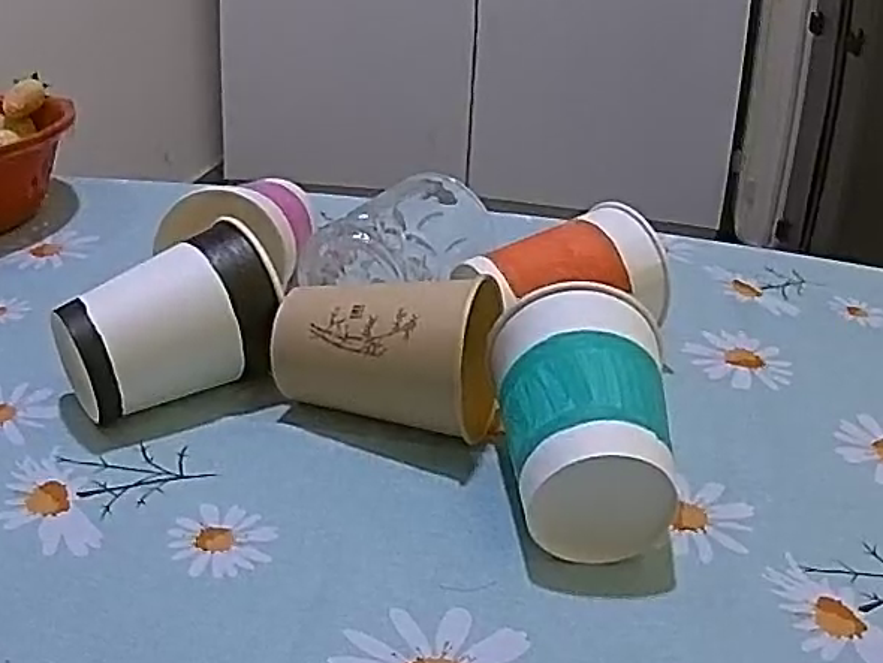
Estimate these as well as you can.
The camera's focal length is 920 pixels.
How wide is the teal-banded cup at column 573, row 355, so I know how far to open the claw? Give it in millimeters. Around 59 millimeters.
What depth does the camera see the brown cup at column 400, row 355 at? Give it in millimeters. Around 361 millimeters.
